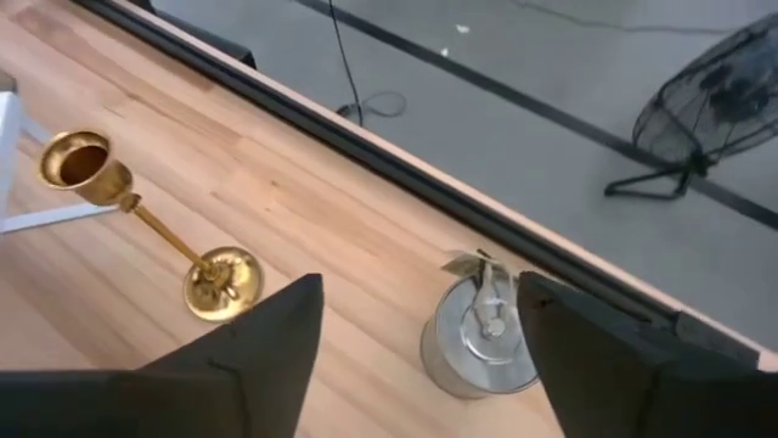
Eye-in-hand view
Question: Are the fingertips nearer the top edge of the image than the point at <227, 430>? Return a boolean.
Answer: true

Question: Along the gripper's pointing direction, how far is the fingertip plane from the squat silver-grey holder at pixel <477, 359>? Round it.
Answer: 10 centimetres

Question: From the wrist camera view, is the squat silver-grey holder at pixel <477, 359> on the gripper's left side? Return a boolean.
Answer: false

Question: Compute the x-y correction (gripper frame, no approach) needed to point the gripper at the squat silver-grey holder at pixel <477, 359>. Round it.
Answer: right: 5 centimetres; down: 11 centimetres

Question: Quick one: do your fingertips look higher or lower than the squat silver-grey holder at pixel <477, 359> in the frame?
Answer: higher

